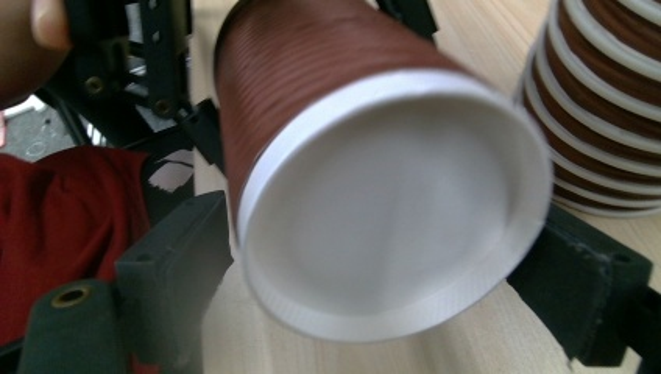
**I'd like to know the distance between the spot at x=88, y=261 and the spot at x=599, y=265. (in centimeters) A rough figure will do. Spell it out.**
twenty-eight centimetres

**Can you tell how far the spot at x=507, y=234 is from the camera (centimeters)? A rough figure will do. Spell it out.**
eight centimetres

**Let me check the distance from the spot at x=507, y=234 to the spot at x=136, y=329. (in centimeters) A rough figure will do. Spell it out.**
eight centimetres

**How far from the camera would you say the spot at x=88, y=261 is (centimeters)? A rough figure will do. Spell it out.**
twenty-three centimetres

**What's the distance from my viewpoint to the spot at x=496, y=295 (centimeters)? A rough figure will do. Spell it out.**
fifteen centimetres

**Say which is nearer to the lens: the spot at x=643, y=189 or the spot at x=136, y=329.**
the spot at x=136, y=329

**Please tell me the depth of the spot at x=599, y=265 as seen from the camera. (in centimeters) A rough figure will do. Spell it out.**
six centimetres

